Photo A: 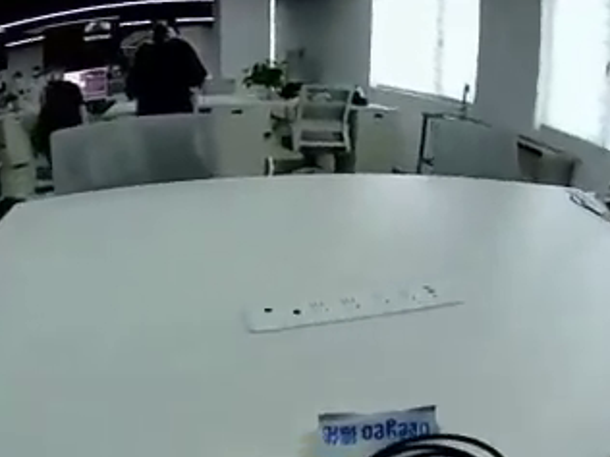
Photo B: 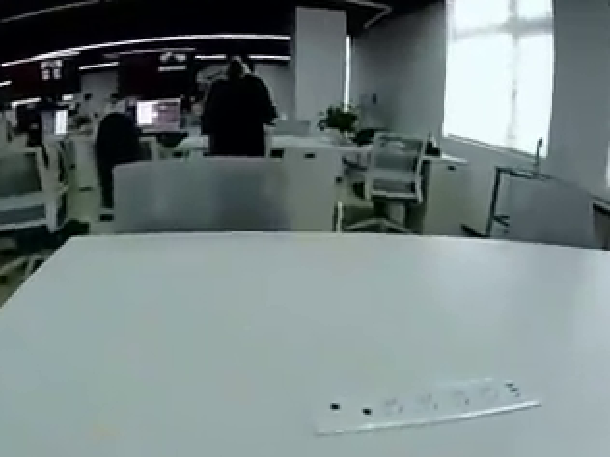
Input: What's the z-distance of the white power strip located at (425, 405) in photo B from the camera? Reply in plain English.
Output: Around 15.2 inches.
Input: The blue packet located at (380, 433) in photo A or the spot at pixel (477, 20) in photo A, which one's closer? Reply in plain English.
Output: The blue packet located at (380, 433) in photo A is nearer the lens.
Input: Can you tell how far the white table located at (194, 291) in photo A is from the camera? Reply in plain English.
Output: Approximately 19.3 inches.
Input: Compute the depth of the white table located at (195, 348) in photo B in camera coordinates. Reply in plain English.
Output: The white table located at (195, 348) in photo B sits about 18.0 inches away.
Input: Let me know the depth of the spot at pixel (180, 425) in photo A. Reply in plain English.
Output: Roughly 11.5 inches from the viewpoint.
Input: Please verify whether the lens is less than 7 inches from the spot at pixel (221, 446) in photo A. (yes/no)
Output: No
